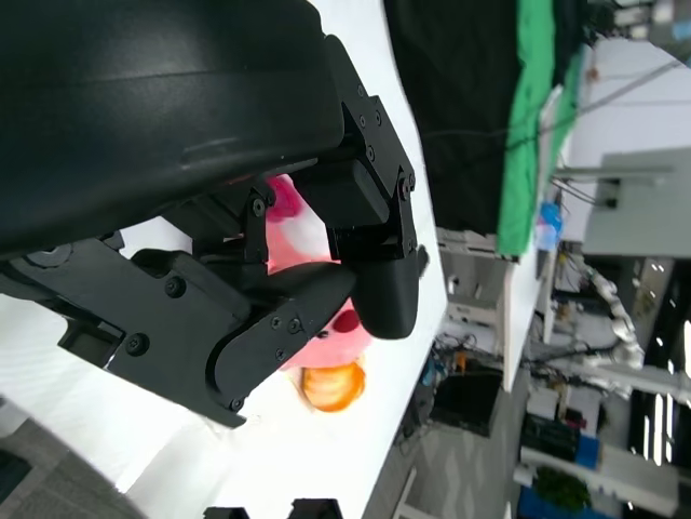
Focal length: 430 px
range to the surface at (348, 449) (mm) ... 580
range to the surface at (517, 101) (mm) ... 817
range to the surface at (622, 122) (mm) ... 1823
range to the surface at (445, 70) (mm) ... 832
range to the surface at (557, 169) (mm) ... 1498
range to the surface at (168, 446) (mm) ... 314
